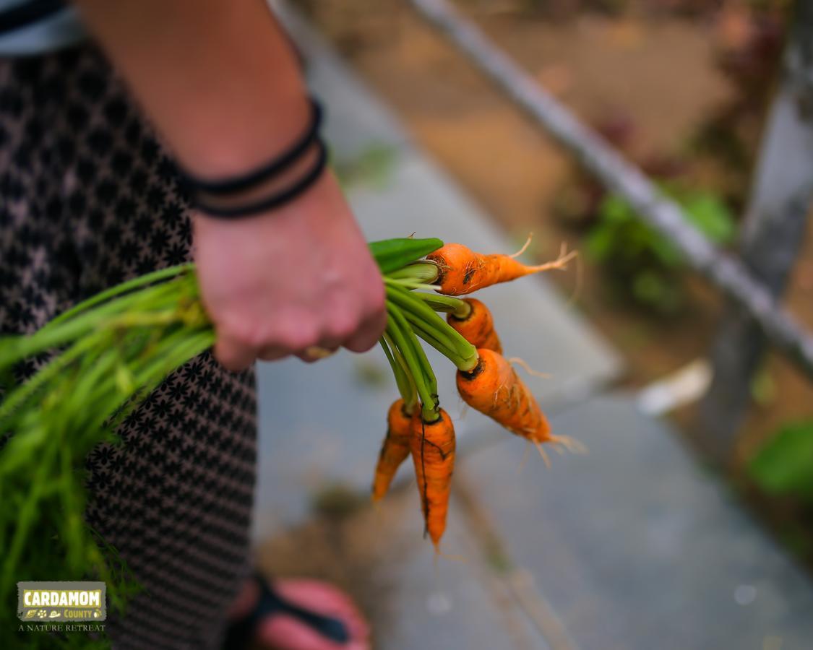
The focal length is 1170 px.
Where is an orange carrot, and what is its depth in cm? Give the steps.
Location: (480, 268)
Endpoints: (438, 270), (571, 258)
Size in the image = √((571 - 438)² + (270 - 258)²) = 134 px
Real size ≈ 7.0 cm
Distance = focal length · real size / size in the image = 1170 · 7.0 / 134 = 61.1 cm
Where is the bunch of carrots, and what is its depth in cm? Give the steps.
Location: (465, 354)
Endpoints: (436, 549), (460, 245)
Size in the image = √((460 - 436)² + (549 - 245)²) = 305 px
Real size ≈ 16.0 cm
Distance = focal length · real size / size in the image = 1170 · 16.0 / 305 = 61.4 cm
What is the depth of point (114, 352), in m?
0.500
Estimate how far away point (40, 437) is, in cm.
48.7
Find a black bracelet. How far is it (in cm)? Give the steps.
Location: (262, 170)
Endpoints: (191, 195), (321, 123)
Size in the image = √((321 - 191)² + (195 - 123)²) = 149 px
Real size ≈ 5.9 cm
Distance = focal length · real size / size in the image = 1170 · 5.9 / 149 = 46.3 cm
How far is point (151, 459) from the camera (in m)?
0.631
